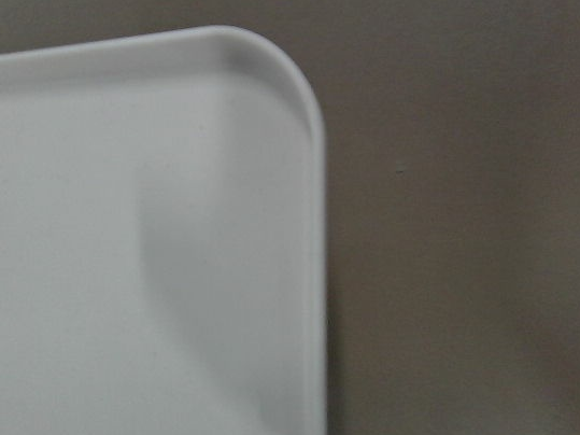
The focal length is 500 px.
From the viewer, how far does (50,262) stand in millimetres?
193

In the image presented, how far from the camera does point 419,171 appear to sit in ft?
0.924

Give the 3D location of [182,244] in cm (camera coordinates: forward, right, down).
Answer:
(18.4, -4.0, 1.0)

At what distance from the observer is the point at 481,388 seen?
288 millimetres

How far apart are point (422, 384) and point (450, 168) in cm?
12.9

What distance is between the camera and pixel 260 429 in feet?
0.586

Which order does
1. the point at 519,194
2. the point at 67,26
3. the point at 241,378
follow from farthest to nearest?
the point at 67,26
the point at 519,194
the point at 241,378

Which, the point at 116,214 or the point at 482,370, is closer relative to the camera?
the point at 116,214

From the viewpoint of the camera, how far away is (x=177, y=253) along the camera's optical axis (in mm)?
184

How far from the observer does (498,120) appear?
267 millimetres

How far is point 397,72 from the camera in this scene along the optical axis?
27.8 cm

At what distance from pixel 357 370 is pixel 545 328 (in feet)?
0.355

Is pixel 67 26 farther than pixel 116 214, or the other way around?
pixel 67 26

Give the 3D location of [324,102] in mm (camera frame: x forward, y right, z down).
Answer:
(292, 20, -67)

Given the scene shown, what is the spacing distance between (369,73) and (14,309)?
21.3cm

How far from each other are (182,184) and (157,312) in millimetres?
49

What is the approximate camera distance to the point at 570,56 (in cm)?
25.4

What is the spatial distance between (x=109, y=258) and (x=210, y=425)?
0.073 meters

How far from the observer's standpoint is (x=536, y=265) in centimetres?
27.1

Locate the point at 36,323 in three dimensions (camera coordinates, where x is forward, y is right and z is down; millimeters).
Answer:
(193, -100, 42)

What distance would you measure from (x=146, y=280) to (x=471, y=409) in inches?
8.28

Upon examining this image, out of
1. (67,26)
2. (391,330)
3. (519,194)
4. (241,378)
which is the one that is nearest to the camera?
(241,378)
